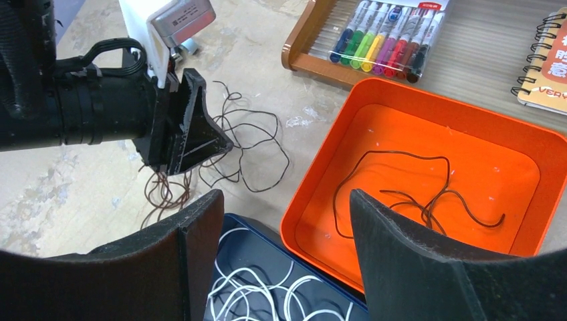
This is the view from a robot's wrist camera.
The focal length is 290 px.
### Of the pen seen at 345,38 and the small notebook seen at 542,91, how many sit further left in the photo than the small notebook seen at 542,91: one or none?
one

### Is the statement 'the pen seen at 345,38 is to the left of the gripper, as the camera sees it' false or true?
false

